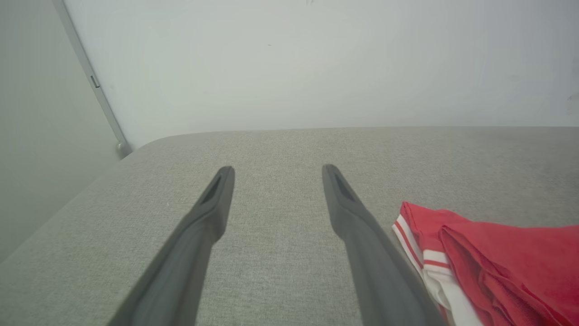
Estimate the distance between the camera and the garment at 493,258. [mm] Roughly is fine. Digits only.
153
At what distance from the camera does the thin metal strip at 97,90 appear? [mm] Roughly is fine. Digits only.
691
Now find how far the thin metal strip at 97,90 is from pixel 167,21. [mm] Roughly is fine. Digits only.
347
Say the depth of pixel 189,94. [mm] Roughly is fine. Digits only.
685
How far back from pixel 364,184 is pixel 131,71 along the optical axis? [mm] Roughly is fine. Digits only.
366
